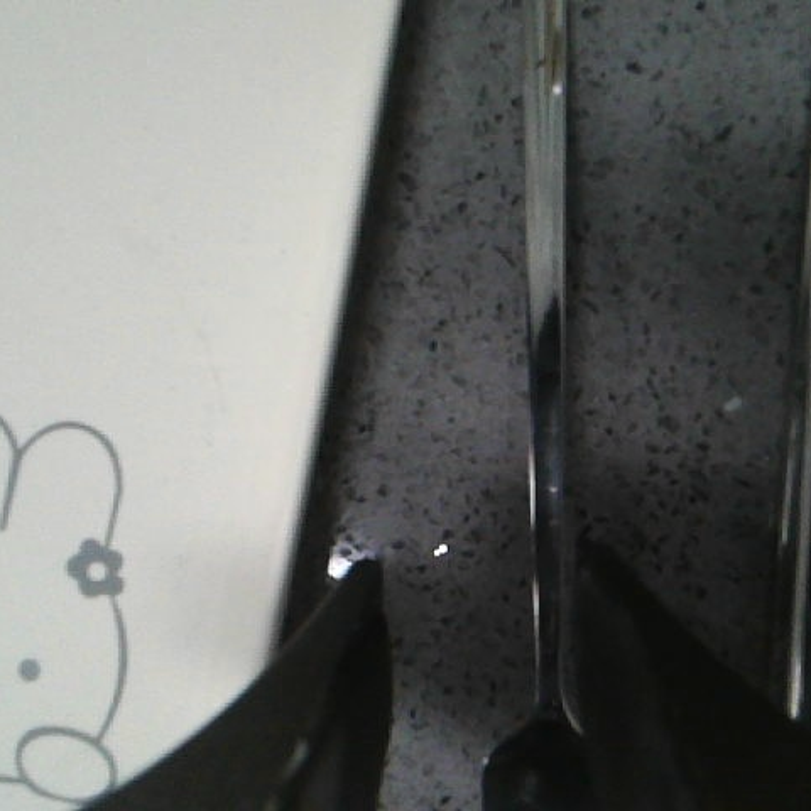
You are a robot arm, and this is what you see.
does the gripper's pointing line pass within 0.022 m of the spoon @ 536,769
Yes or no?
No.
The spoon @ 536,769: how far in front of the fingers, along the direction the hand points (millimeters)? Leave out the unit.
11
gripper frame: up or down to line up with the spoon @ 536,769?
down
